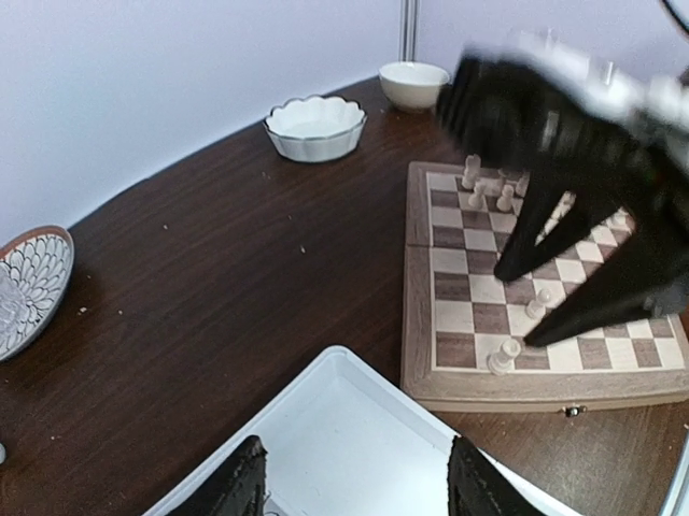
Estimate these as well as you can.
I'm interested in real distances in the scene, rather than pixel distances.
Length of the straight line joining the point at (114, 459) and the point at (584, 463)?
Somewhere around 14.5 in.

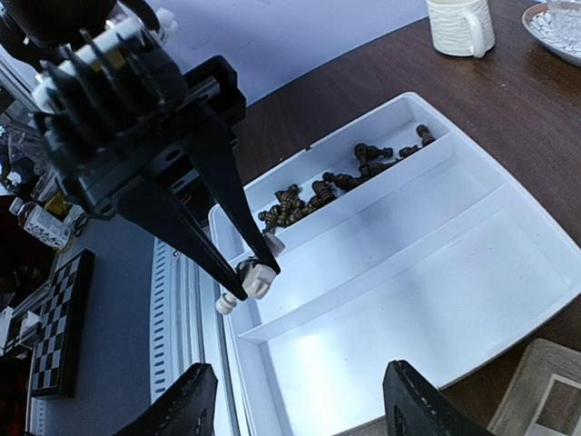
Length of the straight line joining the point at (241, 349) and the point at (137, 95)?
Somewhere around 9.1 in.

